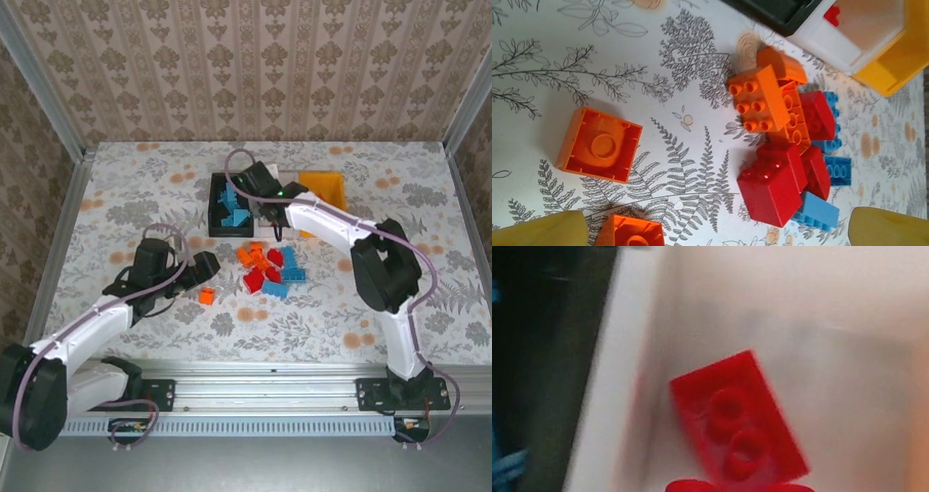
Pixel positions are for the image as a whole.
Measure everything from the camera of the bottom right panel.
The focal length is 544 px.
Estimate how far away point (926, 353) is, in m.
0.21
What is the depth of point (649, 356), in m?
0.15
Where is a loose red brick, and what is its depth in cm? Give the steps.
Pixel: (736, 421)
Endpoints: (693, 450), (778, 408)
Size in the image = sqrt((778 - 693)^2 + (450 - 408)^2) = 95 px
Real size ≈ 3.2 cm
Depth = focal length * real size / size in the image = 544 * 3.2 / 95 = 18.3 cm
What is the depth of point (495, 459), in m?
0.18
